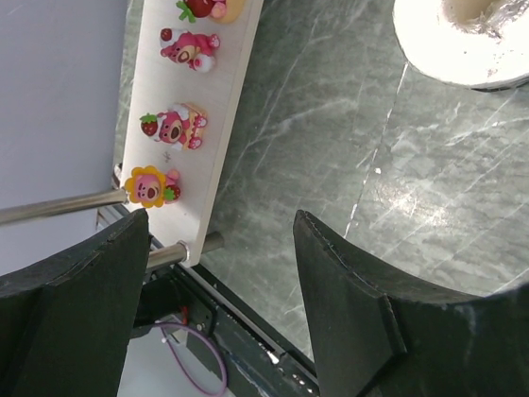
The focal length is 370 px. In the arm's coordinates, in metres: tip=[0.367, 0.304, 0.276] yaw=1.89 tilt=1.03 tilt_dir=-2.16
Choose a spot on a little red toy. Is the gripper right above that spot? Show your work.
Little red toy: at (187, 47)
Going straight down, the gripper lands at: (439, 167)
Error right in the image ≈ -0.213 m
Error up in the image ≈ 0.117 m
Image right, in the arm's axes = (cos(yaw), sin(yaw)) = (cos(1.89), sin(1.89)) = (-0.314, 0.949)
Image up, in the arm's axes = (-sin(yaw), cos(yaw)) = (-0.949, -0.314)
Move = error right × image right + error up × image up = -0.213 × (-0.314, 0.949) + 0.117 × (-0.949, -0.314) = (-0.044, -0.239) m
Target = tip + move = (0.367, 0.304) + (-0.044, -0.239) = (0.323, 0.065) m
Length of the move = √((-0.044)² + (-0.239)²) = 0.243 m
Lined up (within 0.02 m)? 0.243 ≥ 0.02, so no
